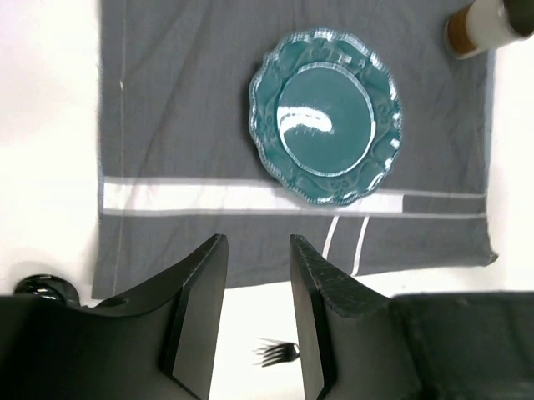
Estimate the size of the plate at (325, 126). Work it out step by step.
Physical span ≈ 20.2 cm
Edges: (287, 38), (363, 195)
Span in the image = √((363 - 287)² + (195 - 38)²) = 174 px
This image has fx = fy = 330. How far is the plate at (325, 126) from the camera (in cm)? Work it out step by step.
Depth = focal length · physical span / span in the image = 330 · 20.2 / 174 = 38.3 cm
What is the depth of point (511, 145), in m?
0.522
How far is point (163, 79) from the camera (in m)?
0.327
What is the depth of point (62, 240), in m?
0.304
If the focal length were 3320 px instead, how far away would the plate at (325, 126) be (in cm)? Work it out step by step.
Depth = focal length · physical span / span in the image = 3320 · 20.2 / 174 = 385.4 cm
